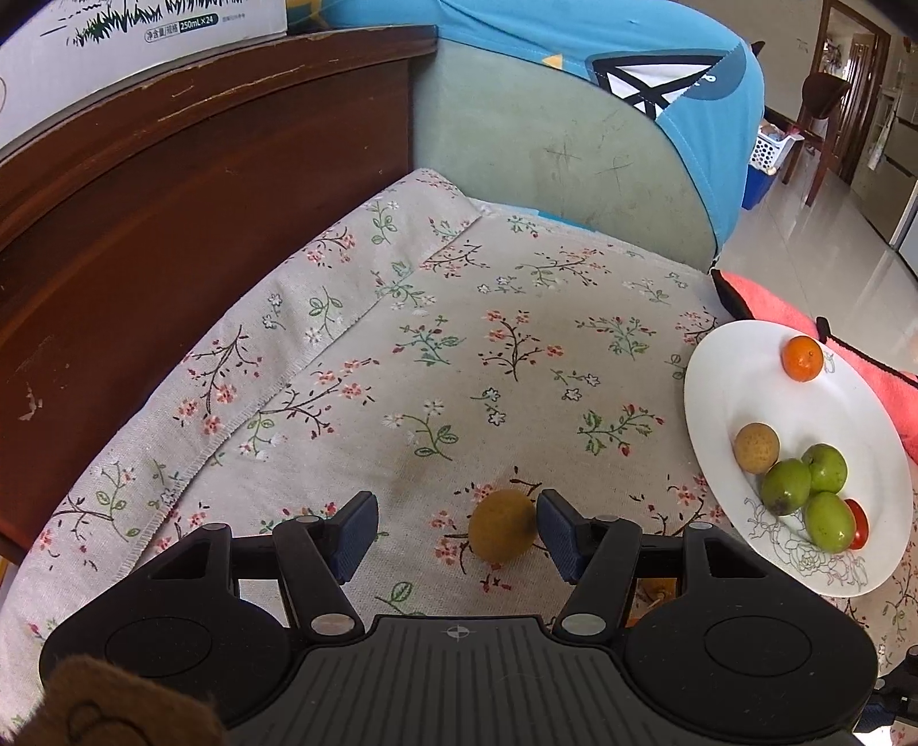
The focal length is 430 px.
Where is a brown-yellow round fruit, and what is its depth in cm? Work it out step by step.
Position in the image: (502, 524)
Endpoints: (502, 489), (502, 563)
Size in the image = 563 - 489 = 74 px
Physical size ≈ 3.0 cm
Distance from the camera = focal length · physical size / size in the image = 430 · 3.0 / 74 = 17.4 cm
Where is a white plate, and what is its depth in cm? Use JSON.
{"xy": [738, 381], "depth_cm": 23.3}
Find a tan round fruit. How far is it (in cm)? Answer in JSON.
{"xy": [757, 446], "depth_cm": 18.1}
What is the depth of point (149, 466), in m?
0.162
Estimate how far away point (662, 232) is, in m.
0.339
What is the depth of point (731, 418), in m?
0.216
